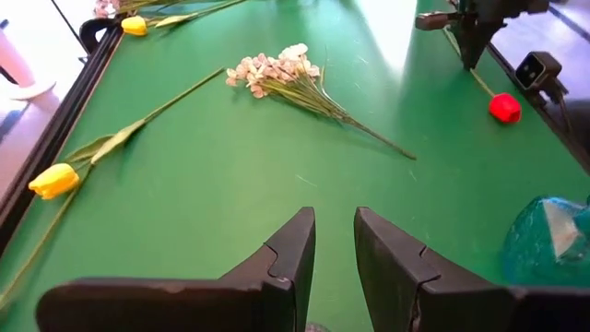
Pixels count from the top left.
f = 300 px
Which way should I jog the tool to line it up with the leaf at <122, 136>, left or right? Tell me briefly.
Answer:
The answer is left.
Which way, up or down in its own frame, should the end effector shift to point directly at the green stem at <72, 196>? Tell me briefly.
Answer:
You'd move down.
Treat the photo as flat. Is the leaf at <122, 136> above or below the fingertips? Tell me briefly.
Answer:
The leaf at <122, 136> appears above the fingertips in the photo.
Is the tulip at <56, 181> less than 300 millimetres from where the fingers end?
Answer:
No
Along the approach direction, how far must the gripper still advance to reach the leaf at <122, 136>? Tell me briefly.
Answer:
About 316 millimetres along the axis.
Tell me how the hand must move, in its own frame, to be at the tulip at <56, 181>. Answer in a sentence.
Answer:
It's 303 millimetres to the left, 80 millimetres down and 233 millimetres forward in the gripper's frame.
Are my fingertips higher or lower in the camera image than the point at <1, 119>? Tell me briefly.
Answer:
The fingertips are lower in the camera image.
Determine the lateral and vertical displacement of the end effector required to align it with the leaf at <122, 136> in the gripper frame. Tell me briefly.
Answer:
Shift 262 millimetres to the left and 46 millimetres down.
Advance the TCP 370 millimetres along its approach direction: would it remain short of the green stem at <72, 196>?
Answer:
No
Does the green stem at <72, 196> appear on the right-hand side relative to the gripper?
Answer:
No
